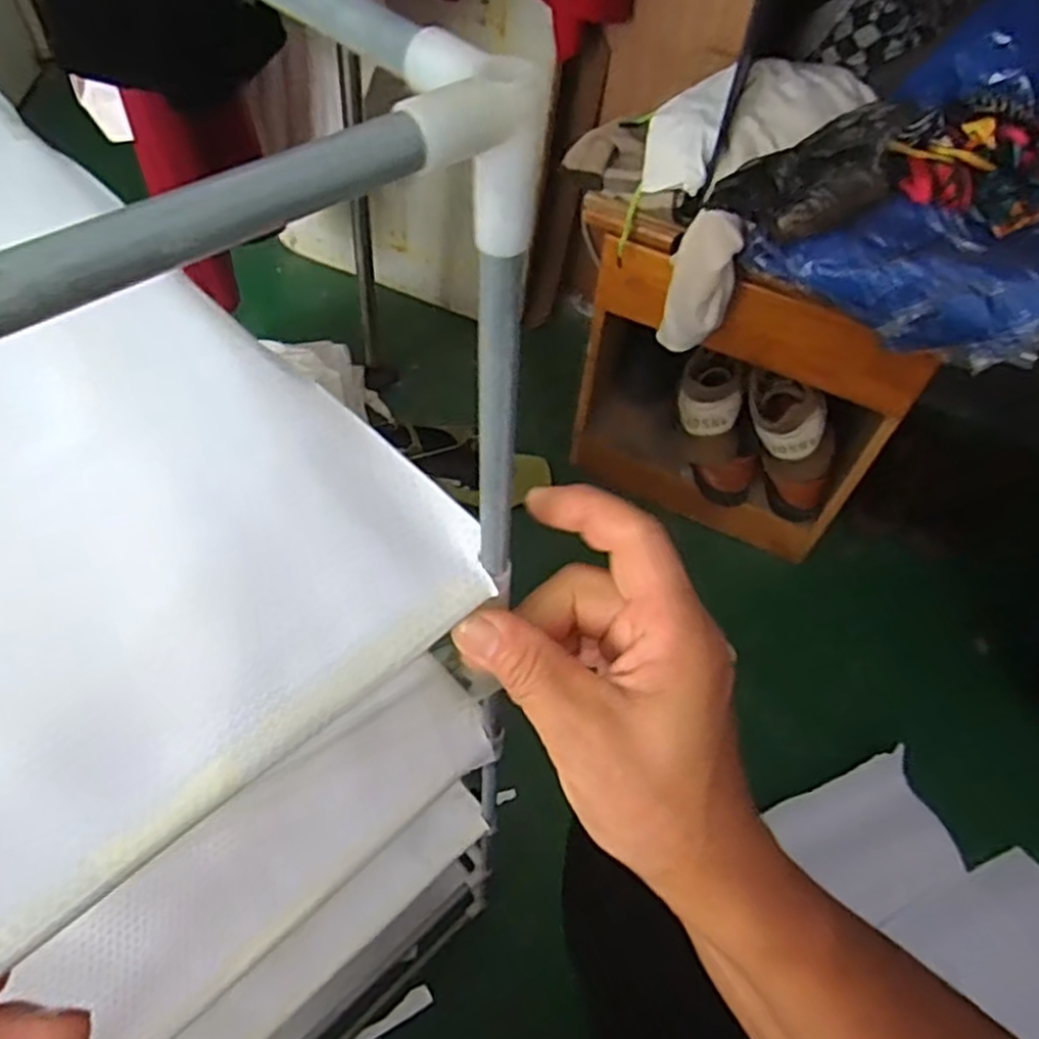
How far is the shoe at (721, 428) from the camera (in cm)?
106.7
